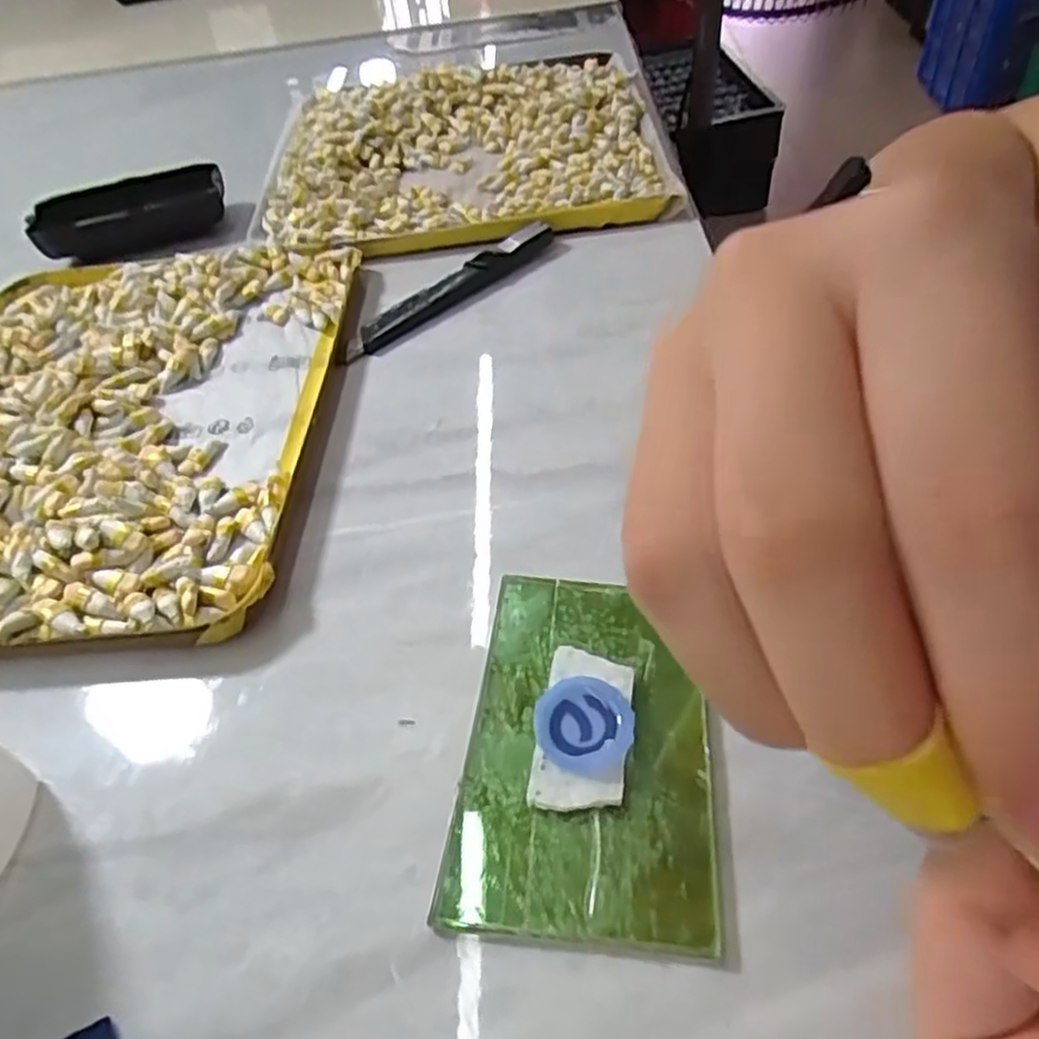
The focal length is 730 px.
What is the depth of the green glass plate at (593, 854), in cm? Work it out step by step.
Edges: (573, 581), (573, 945)
Real size ≈ 10.3 cm
Apparent size = 945 - 581 = 364 px
Distance from the camera = focal length * real size / apparent size = 730 * 10.3 / 364 = 20.7 cm
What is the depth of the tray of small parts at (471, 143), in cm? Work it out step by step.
Edges: (261, 222), (670, 167)
Real size ≈ 25.5 cm
Apparent size = sqrt((670 - 261)^2 + (222 - 167)^2) = 413 px
Distance from the camera = focal length * real size / apparent size = 730 * 25.5 / 413 = 45.1 cm
